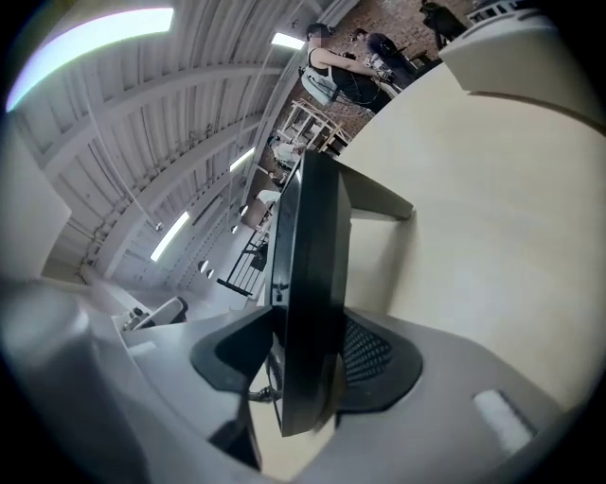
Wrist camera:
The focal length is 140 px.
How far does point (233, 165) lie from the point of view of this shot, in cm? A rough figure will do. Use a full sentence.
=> From where the picture was taken, point (233, 165) is about 333 cm away.
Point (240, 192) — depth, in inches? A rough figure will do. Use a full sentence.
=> The camera is separated from point (240, 192) by 204 in.
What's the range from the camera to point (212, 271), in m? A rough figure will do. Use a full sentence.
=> The estimated depth of point (212, 271) from the camera is 4.40 m.
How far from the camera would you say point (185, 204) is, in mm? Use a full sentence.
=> In camera coordinates, point (185, 204) has a depth of 3064 mm.
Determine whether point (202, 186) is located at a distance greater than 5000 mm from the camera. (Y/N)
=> N
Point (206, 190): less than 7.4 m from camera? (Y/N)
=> Y
